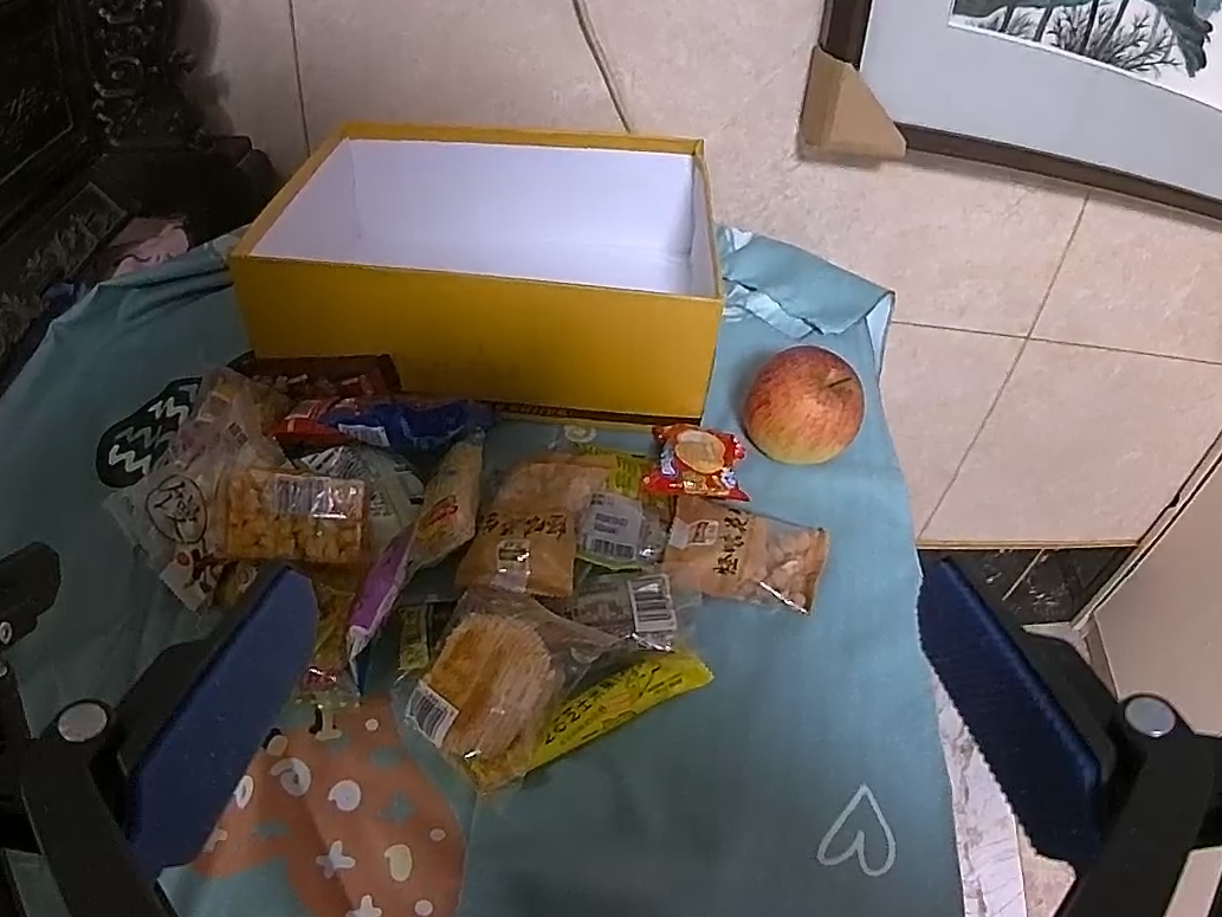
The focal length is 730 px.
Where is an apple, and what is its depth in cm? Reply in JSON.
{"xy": [802, 413], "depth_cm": 45.0}
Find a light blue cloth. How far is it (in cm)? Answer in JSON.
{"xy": [736, 878], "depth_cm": 27.9}
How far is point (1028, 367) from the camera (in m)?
0.79
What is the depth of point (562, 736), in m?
0.32
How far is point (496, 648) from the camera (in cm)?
31.1
